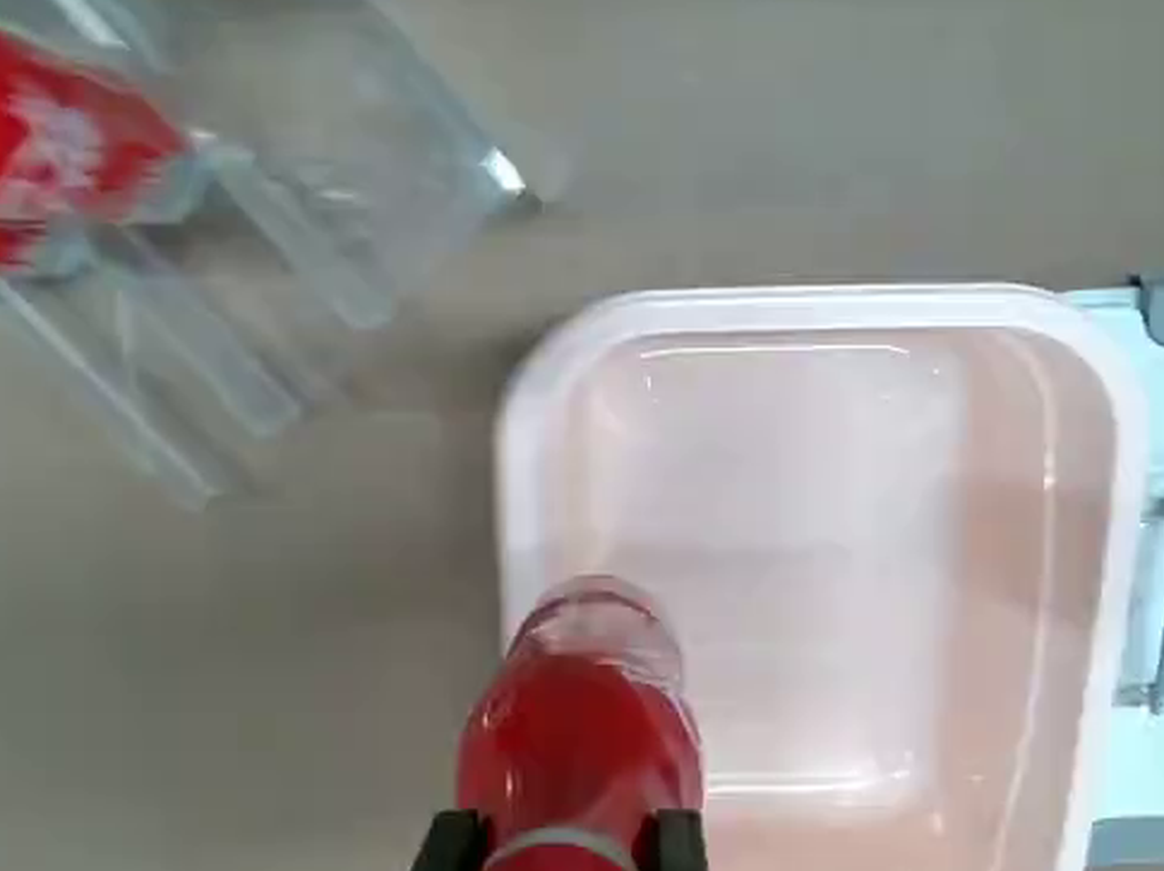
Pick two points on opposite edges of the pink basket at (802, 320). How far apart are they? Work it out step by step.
True size ≈ 24.5 cm
Edges: (501, 569), (1119, 655)
Size in pixels = √((1119 − 501)² + (655 − 569)²) = 624 px
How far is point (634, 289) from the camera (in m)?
0.459
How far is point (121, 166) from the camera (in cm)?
30.1
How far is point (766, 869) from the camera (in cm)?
50.2
